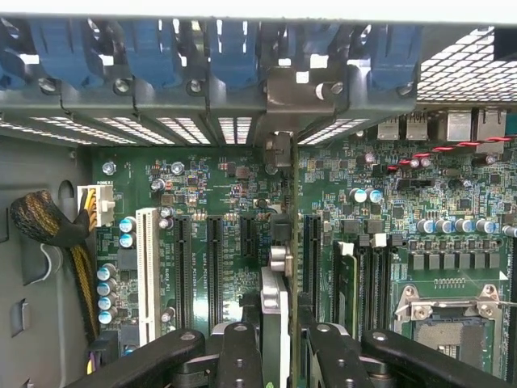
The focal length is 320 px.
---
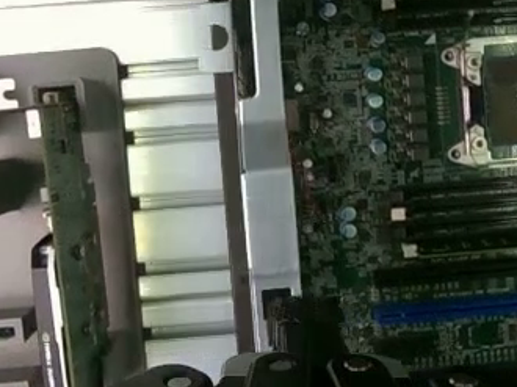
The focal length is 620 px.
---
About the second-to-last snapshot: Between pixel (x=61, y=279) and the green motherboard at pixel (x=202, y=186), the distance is 9 cm.
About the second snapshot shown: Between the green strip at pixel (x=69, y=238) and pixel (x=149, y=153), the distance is 8 cm.
